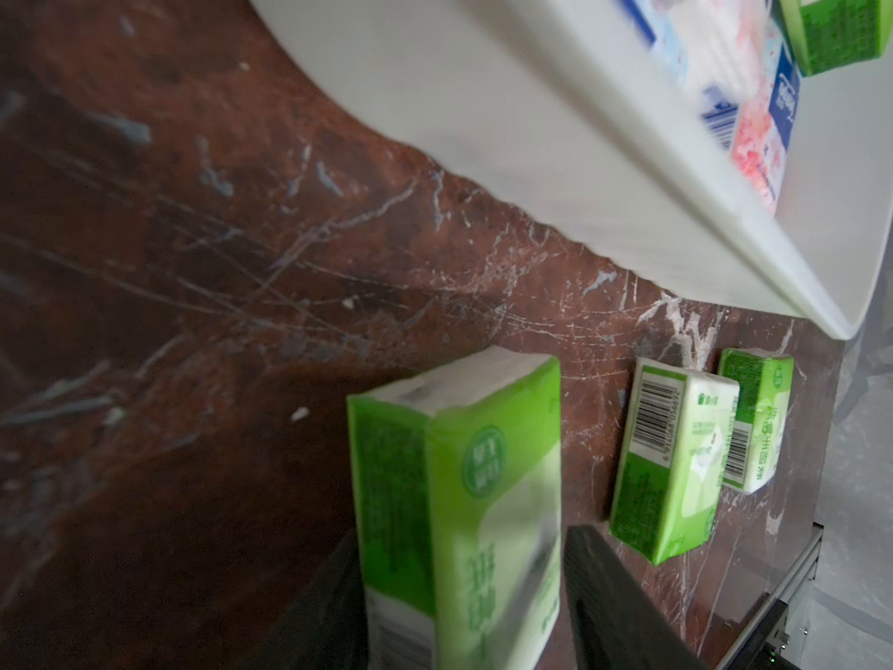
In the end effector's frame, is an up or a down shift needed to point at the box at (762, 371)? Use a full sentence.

To aim directly at the box at (762, 371), the end effector must shift, in its own frame, down.

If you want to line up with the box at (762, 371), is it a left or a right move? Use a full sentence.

Aligning the TCP with the box at (762, 371) requires a shift to the right.

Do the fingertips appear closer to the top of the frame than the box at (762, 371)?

No.

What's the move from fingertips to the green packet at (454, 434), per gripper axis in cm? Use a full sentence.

The arm brings its fingertips to the green packet at (454, 434) by translating the gripper 0.3 cm to the left, 4.5 cm up and 1.3 cm back.

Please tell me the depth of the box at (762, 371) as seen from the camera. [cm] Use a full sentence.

The camera sees the box at (762, 371) at a depth of 20.9 cm.

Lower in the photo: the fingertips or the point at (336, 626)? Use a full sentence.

The point at (336, 626) is lower in the photo.

